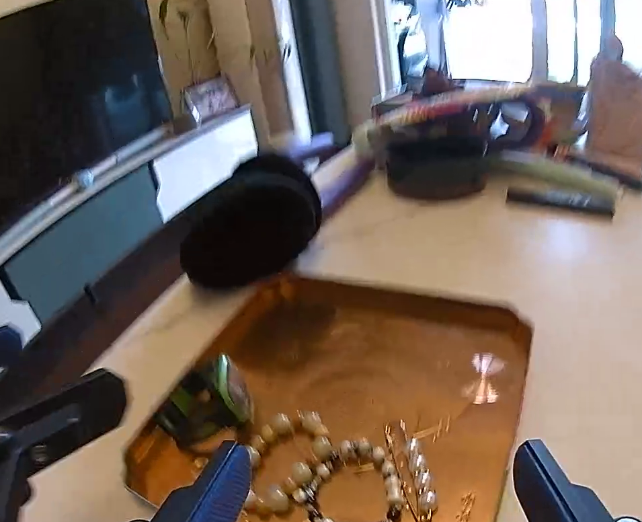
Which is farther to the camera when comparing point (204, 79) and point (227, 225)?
point (204, 79)

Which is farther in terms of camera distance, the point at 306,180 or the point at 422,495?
the point at 306,180

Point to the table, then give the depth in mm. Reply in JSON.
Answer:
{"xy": [620, 308], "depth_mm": 307}

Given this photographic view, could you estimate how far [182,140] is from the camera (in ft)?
4.698

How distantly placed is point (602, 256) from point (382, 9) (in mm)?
2035

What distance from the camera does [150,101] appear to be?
1.437m

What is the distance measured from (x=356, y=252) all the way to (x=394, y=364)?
183 millimetres

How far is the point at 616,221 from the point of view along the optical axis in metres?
0.440

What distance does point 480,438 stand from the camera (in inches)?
9.21

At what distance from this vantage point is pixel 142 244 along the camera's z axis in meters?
1.442

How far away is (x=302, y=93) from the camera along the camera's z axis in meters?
1.921

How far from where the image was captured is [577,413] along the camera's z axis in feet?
0.757

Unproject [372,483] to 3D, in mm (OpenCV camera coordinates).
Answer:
(29, 135, 225)

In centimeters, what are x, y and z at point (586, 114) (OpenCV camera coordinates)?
(50.4, -31.9, 66.5)

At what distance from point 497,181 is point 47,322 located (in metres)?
1.207

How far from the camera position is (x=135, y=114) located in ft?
4.564

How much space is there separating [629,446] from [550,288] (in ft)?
0.605

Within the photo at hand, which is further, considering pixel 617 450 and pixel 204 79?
pixel 204 79
